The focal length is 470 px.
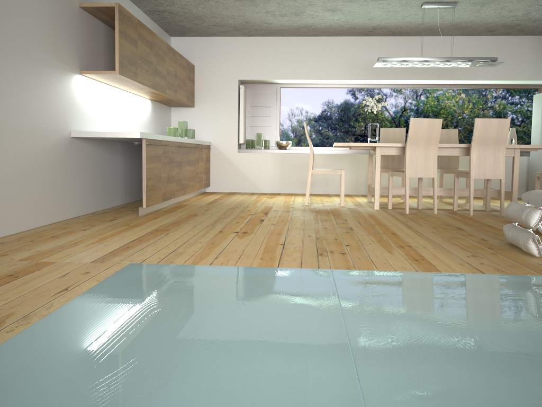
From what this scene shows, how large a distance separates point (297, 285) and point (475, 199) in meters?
5.48

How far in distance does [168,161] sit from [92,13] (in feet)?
5.42

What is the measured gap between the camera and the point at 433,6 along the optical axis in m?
5.63

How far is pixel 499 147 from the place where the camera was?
4.92m

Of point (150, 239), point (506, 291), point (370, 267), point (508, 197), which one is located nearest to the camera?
point (506, 291)

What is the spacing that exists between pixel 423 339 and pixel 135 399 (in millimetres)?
940

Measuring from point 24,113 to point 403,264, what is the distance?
2967 mm

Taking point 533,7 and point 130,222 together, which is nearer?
point 130,222

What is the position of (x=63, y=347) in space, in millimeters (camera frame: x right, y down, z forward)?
(-647, 494, 1465)

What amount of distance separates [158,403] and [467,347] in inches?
38.5

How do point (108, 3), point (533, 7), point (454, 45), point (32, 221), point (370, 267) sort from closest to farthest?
point (370, 267), point (32, 221), point (108, 3), point (533, 7), point (454, 45)

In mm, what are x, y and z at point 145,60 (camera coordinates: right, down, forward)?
(-1380, -1411, 5151)

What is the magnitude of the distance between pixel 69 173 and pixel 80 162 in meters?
0.23

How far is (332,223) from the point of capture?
4.21 metres

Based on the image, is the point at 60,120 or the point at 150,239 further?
the point at 60,120

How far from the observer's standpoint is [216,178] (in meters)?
7.56

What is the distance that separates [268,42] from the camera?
7.34 m

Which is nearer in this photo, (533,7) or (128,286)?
(128,286)

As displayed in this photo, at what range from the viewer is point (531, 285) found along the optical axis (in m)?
2.25

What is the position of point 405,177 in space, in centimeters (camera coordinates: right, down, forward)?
(145, -13, 506)

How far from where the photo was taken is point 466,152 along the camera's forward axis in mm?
5228

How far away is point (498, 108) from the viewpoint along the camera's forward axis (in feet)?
24.9

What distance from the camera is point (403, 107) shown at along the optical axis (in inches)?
303
